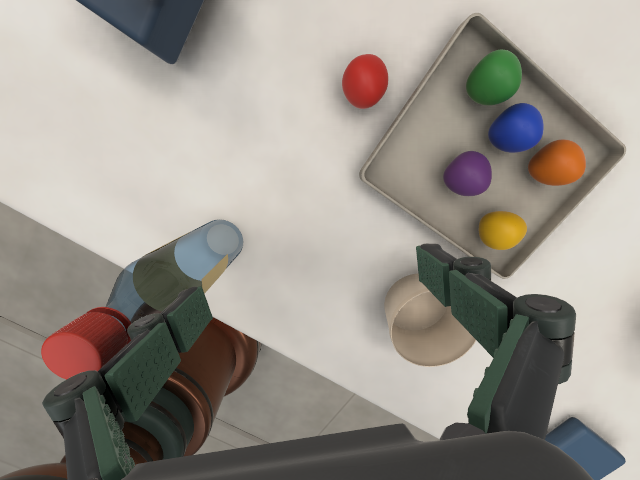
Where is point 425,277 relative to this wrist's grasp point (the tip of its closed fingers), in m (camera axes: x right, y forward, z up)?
(0.069, -0.012, 0.005)

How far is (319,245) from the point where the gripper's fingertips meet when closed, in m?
0.152

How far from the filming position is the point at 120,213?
30.6 cm

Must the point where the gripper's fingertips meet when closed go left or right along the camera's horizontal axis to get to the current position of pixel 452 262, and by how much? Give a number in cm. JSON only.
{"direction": "right", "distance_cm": 7.3}

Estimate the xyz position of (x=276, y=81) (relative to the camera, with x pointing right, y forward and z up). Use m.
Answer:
(-0.045, 0.268, 0.164)

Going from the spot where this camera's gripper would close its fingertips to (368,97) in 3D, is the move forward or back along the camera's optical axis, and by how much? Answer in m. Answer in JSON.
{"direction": "forward", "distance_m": 0.071}

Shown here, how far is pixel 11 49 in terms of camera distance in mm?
259

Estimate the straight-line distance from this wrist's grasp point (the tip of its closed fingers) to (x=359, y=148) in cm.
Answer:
18.3

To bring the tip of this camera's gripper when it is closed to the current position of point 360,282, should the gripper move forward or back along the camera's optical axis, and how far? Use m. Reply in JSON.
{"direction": "forward", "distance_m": 0.164}

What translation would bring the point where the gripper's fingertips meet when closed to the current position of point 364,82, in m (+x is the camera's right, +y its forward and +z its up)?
(0.046, 0.063, 0.168)

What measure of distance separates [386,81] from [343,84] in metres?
0.040

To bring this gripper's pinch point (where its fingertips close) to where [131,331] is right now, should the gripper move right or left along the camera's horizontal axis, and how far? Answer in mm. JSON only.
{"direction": "left", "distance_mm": 85}

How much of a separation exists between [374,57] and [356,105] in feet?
0.134

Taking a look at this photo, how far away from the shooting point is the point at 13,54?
26.0cm

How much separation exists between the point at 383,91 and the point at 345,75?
0.127 feet

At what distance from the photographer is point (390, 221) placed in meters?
0.310

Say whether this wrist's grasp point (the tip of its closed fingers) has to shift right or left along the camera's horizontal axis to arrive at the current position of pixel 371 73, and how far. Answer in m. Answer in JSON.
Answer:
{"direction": "right", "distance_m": 0.052}

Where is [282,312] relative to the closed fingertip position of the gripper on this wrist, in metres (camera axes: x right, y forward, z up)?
(-0.044, 0.176, -0.068)

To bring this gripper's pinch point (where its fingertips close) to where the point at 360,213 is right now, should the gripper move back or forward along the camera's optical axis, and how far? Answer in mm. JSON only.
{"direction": "forward", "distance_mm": 139}

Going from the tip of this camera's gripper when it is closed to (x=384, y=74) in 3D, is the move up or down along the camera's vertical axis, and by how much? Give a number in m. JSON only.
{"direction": "up", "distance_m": 0.180}
